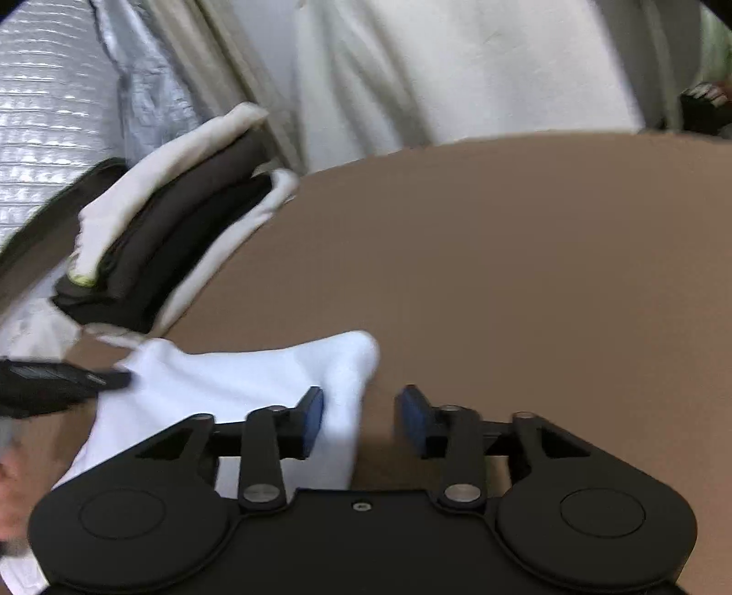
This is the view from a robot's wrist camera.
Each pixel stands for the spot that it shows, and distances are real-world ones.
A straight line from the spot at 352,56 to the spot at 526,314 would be 70 centimetres long.
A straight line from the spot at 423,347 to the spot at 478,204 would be 19 centimetres long.
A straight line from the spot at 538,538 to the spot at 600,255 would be 23 centimetres long.
